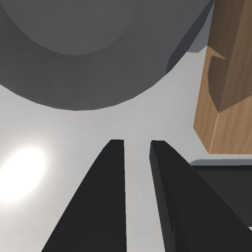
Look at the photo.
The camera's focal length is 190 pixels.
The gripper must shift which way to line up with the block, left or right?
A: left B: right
B
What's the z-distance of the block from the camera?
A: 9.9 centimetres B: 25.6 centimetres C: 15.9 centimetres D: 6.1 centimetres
A
